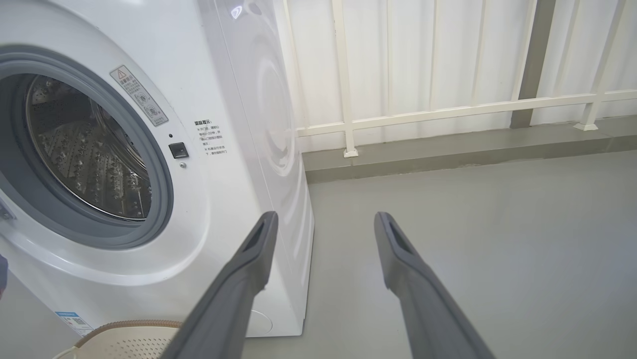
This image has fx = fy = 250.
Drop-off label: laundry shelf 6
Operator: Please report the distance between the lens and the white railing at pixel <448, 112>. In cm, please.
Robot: 106.2 centimetres.
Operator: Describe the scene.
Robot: A front-loading washing machine with its door open stands on a smooth grey floor, with part of a basket in front of it. Behind the floor area is a pale railing set on a low ledge. Two dark gripper fingers reach in from the bottom of the view.
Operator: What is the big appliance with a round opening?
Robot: A washing machine
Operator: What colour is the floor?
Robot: The floor is grey.
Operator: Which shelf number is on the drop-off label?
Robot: Shelf 6
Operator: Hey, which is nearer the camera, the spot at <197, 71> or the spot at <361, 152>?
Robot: The spot at <197, 71>.
